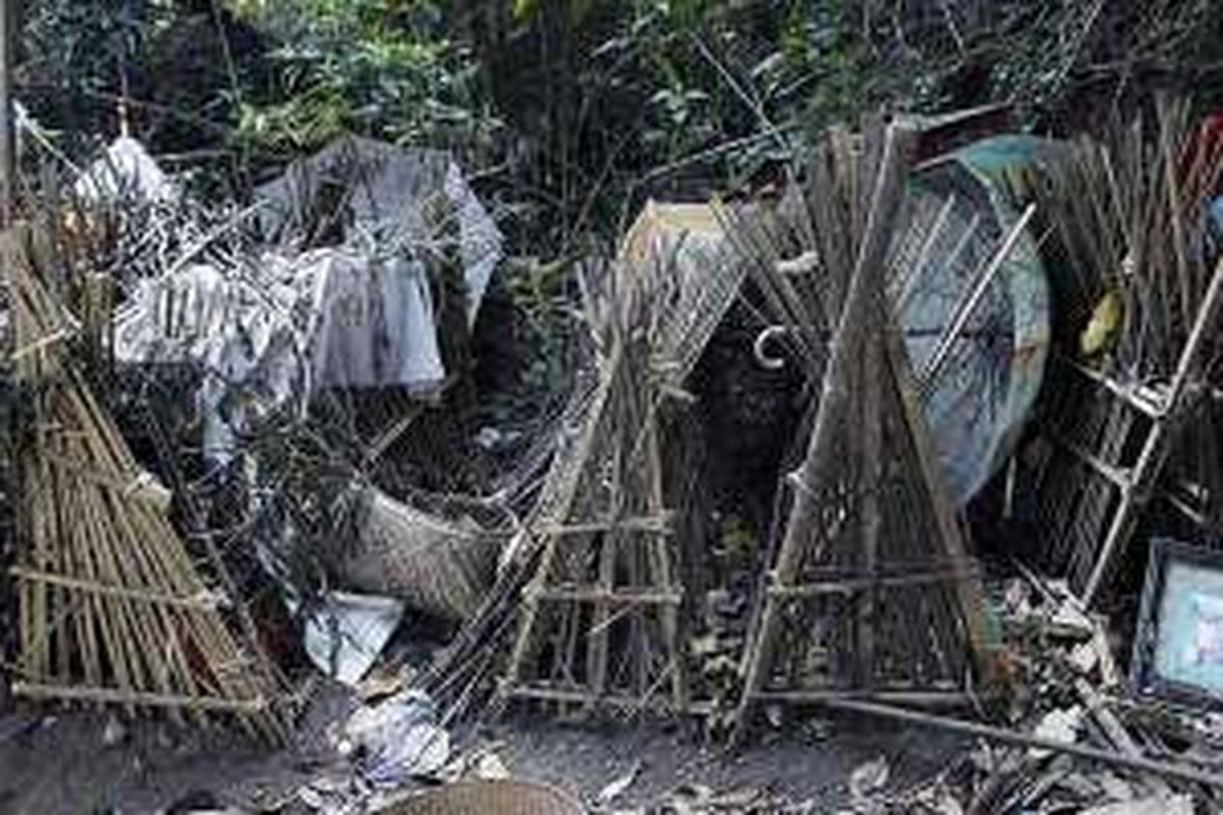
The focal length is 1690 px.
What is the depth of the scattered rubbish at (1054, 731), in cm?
360.9
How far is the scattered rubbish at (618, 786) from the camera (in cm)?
381.6
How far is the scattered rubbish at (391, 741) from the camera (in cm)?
410.5
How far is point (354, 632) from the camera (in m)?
4.496
